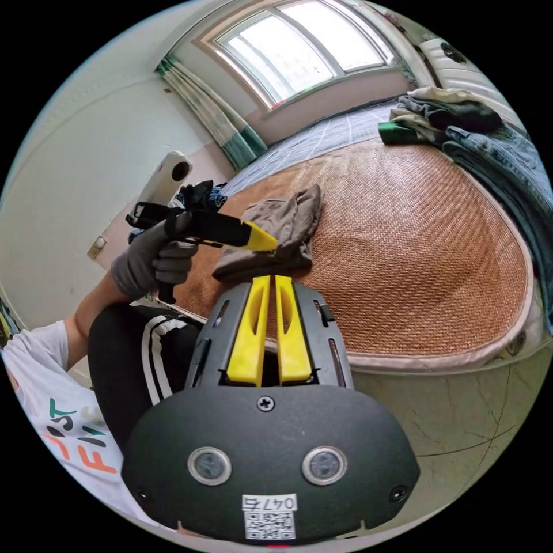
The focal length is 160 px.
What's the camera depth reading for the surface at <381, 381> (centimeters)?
14 cm
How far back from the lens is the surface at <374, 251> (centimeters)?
21 cm
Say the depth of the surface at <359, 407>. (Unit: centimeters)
4 cm
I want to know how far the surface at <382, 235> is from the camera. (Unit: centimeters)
21 cm
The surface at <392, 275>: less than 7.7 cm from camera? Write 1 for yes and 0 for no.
0
